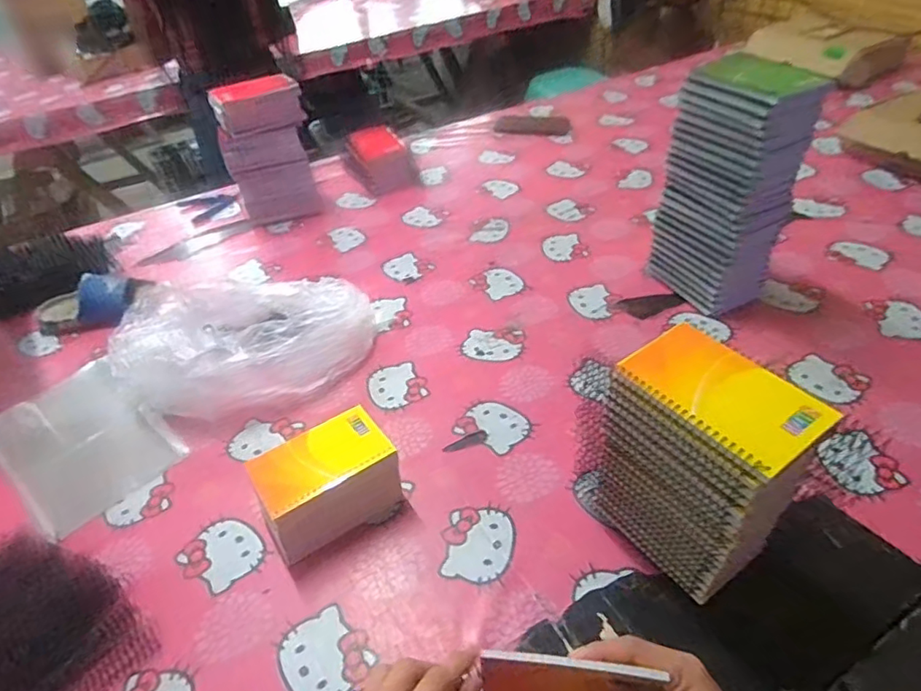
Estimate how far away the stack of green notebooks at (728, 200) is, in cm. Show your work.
Edges: (767, 59), (690, 304)
Real size ≈ 32.5 cm
Size in the image = sqrt((767 - 690)^2 + (304 - 59)^2) = 257 px
Focal length ≈ 570 px
Depth = focal length * real size / size in the image = 570 * 32.5 / 257 = 72.1 cm
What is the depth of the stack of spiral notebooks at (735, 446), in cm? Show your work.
Edges: (753, 360), (639, 552)
Real size ≈ 18.9 cm
Size in the image = sqrt((753 - 639)^2 + (552 - 360)^2) = 223 px
Depth = focal length * real size / size in the image = 570 * 18.9 / 223 = 48.3 cm
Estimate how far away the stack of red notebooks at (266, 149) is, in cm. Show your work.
Edges: (251, 80), (283, 222)
Real size ≈ 26.3 cm
Size in the image = sqrt((283 - 251)^2 + (222 - 80)^2) = 146 px
Depth = focal length * real size / size in the image = 570 * 26.3 / 146 = 102.7 cm
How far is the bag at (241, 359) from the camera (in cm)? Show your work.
Edges: (107, 357), (376, 335)
Real size ≈ 35.0 cm
Size in the image = sqrt((376 - 107)^2 + (357 - 335)^2) = 270 px
Depth = focal length * real size / size in the image = 570 * 35.0 / 270 = 73.9 cm
